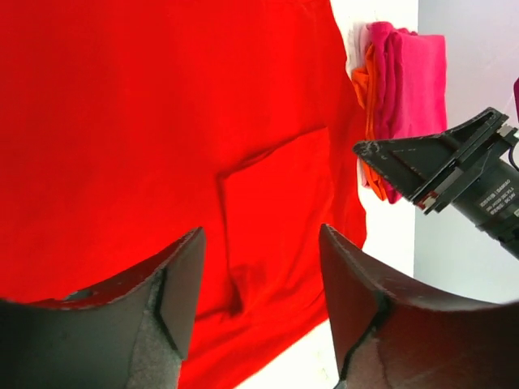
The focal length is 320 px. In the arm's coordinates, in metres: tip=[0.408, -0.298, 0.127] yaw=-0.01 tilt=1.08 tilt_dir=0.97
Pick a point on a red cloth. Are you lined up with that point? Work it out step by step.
Red cloth: at (159, 119)
Where the gripper would land if lowered vertically: (152, 217)
Error right in the image ≈ 0.005 m
Error up in the image ≈ 0.068 m
Image right, in the arm's axes = (cos(yaw), sin(yaw)) = (cos(-0.01), sin(-0.01)) = (1.000, -0.010)
Image up, in the arm's axes = (-sin(yaw), cos(yaw)) = (0.010, 1.000)
Move = error right × image right + error up × image up = 0.005 × (1.000, -0.010) + 0.068 × (0.010, 1.000) = (0.006, 0.068) m
New position = tip + move = (0.408, -0.298) + (0.006, 0.068) = (0.414, -0.230) m
Distance to move = √(0.006² + 0.068²) = 0.068 m
Lined up (within 0.02 m)? 0.068 ≥ 0.02, so no
